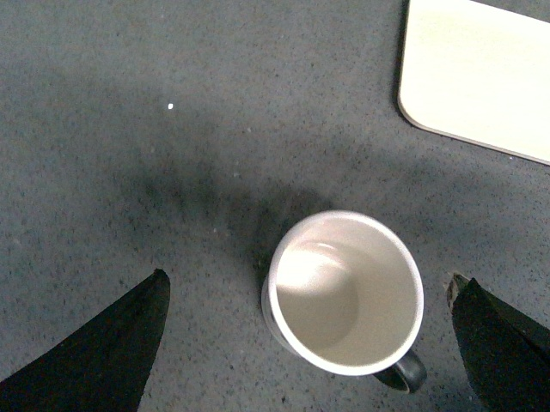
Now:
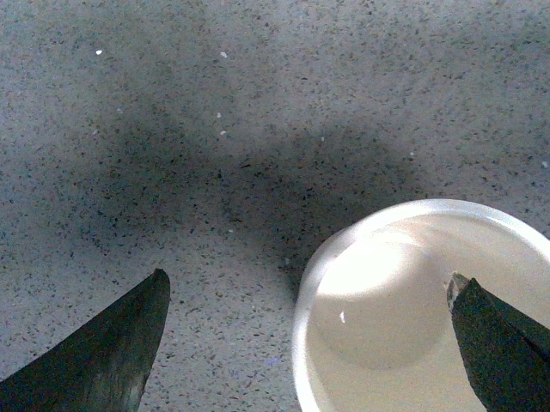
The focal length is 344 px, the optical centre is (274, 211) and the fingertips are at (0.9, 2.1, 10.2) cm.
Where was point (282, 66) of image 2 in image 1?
[283, 146]
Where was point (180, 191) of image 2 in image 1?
[199, 202]
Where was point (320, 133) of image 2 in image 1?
[298, 190]
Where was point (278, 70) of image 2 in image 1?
[280, 148]
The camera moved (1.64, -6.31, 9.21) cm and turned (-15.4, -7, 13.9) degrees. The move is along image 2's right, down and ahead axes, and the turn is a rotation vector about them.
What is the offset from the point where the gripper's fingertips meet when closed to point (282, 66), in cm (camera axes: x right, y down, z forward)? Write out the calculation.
Same point in image 1: (283, 146)
Lens distortion: small
Corrected for the turn = (283, 146) rotated by (15.4, 7, -13.9) degrees = (298, 37)
Shift in y = 37 − 66 = -29 px
Pixels from centre = 37 − 211 = -174 px
Depth = (focal length × move down − pixels from centre × move ahead) ÷ shift = (344 × (-6.31) − (-174) × 9.21) ÷ (-29) = (-2170.64 − (-1602.54)) ÷ (-29) = -568.1 ÷ (-29) = 19.6 cm
Right of the camera = (x − centre x) × depth ÷ focal length = (282 − 274) × 19.6 ÷ 344 = 0.5 cm
Down from the camera = (y − centre y) × depth ÷ focal length = (66 − 211) × 19.6 ÷ 344 = -8.3 cm
Offset = (right, down, depth) − fingertips = (0.5, -8.3, 19.6) − (0.9, 2.1, 10.2) = (-0.4, -10.4, 9.4) cm
Between the fingers? no
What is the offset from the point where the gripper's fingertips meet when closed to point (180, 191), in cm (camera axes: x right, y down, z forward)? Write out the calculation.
Same point in image 1: (199, 202)
Lens distortion: small
Corrected for the turn = (199, 202) rotated by (15.4, 7, -13.9) degrees = (229, 122)
Shift in y = 122 − 191 = -69 px
Pixels from centre = 122 − 211 = -89 px
Depth = (focal length × move down − pixels from centre × move ahead) ÷ shift = (344 × (-6.31) − (-89) × 9.21) ÷ (-69) = (-2170.64 − (-819.69)) ÷ (-69) = -1350.95 ÷ (-69) = 19.6 cm
Right of the camera = (x − centre x) × depth ÷ focal length = (180 − 274) × 19.6 ÷ 344 = -5.4 cm
Down from the camera = (y − centre y) × depth ÷ focal length = (191 − 211) × 19.6 ÷ 344 = -1.1 cm
Offset = (right, down, depth) − fingertips = (-5.4, -1.1, 19.6) − (0.9, 2.1, 10.2) = (-6.3, -3.2, 9.4) cm
Between the fingers? no
